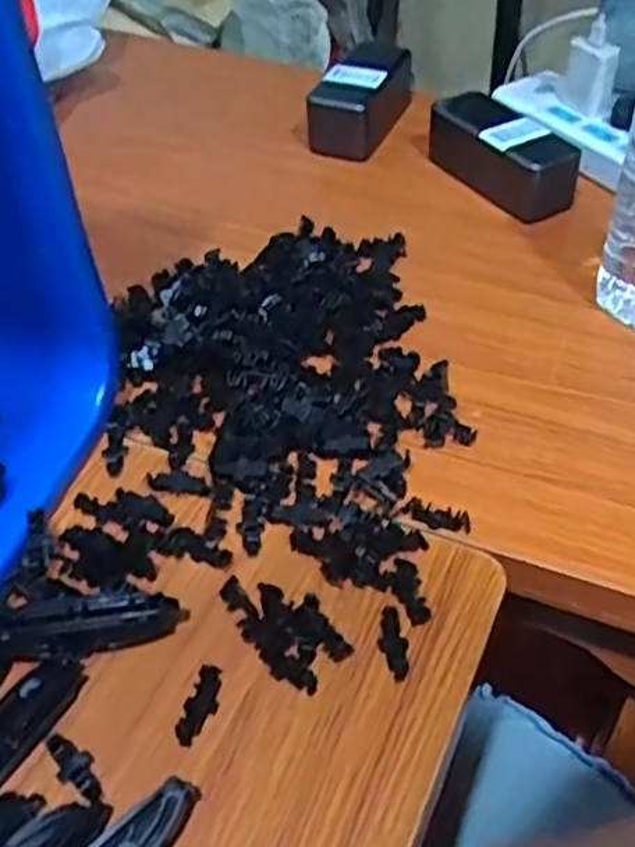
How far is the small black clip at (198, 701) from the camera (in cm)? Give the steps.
Endpoints: (218, 667), (182, 747)
True span ≈ 3.8 cm
Span in pixels = √((218 − 182)² + (747 − 667)²) = 88 px
Focal length ≈ 860 px
Depth = focal length × true span ÷ span in pixels = 860 × 3.8 ÷ 88 = 37.1 cm
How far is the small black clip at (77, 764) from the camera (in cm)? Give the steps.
Endpoints: (49, 736), (101, 802)
True span ≈ 3.4 cm
Span in pixels = √((101 − 49)² + (802 − 736)²) = 84 px
Depth = focal length × true span ÷ span in pixels = 860 × 3.4 ÷ 84 = 34.8 cm
